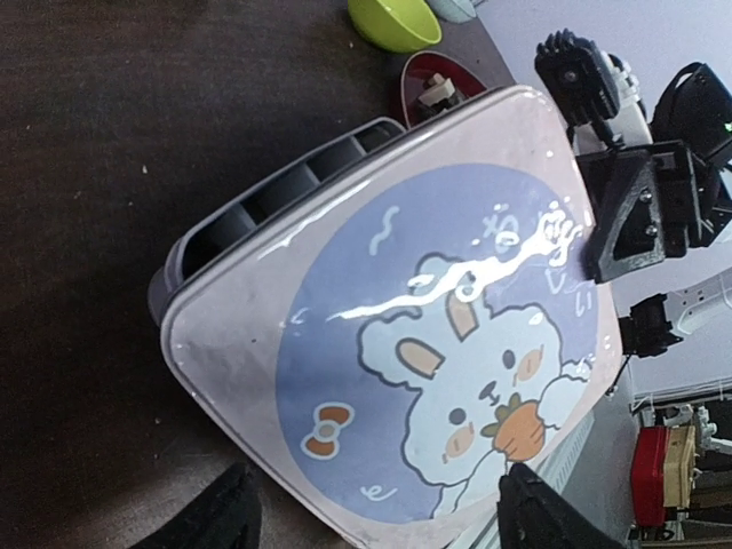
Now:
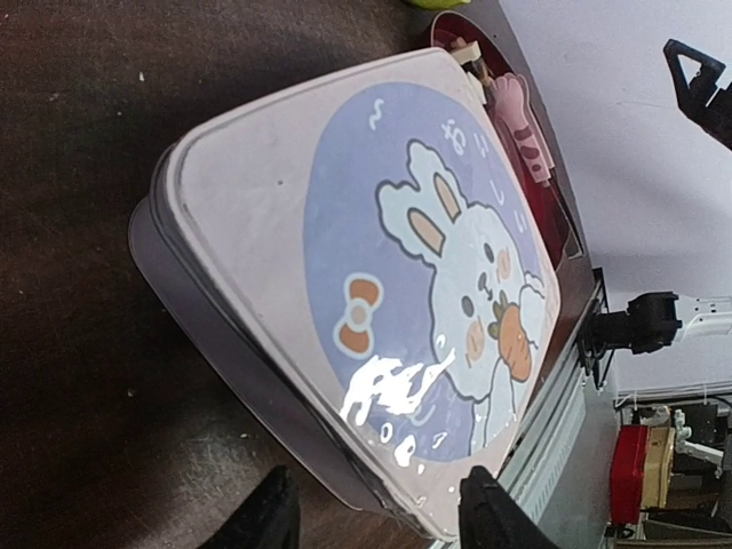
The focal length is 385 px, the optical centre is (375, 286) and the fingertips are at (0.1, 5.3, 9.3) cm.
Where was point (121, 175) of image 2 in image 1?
[138, 253]
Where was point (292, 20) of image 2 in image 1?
[269, 92]
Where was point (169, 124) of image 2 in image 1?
[171, 206]
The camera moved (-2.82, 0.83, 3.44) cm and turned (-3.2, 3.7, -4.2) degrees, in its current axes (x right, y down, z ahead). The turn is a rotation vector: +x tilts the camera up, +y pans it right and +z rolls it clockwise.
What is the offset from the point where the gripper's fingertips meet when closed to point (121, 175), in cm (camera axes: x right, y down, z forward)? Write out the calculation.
Match in image 1: (138, 253)
Lens distortion: too large to triangulate
Depth by eye ≈ 11.8 cm
Right of the camera ≈ -9.5 cm
Down from the camera ≈ -4.1 cm
From the fingertips = (right, down, depth) - fingertips = (-9.5, -4.1, 11.8) - (0.1, 5.3, 9.3) = (-9.6, -9.4, 2.5) cm
Would closing now pinch that exact spot? no
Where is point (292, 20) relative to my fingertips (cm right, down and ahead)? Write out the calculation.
Match in image 1: (269, 92)
Lens distortion: too large to triangulate
Depth by eye ≈ 19.4 cm
Right of the camera ≈ -5.1 cm
Down from the camera ≈ -16.3 cm
From the fingertips = (right, down, depth) - fingertips = (-5.1, -16.3, 19.4) - (0.1, 5.3, 9.3) = (-5.2, -21.6, 10.1) cm
Would closing now pinch that exact spot? no
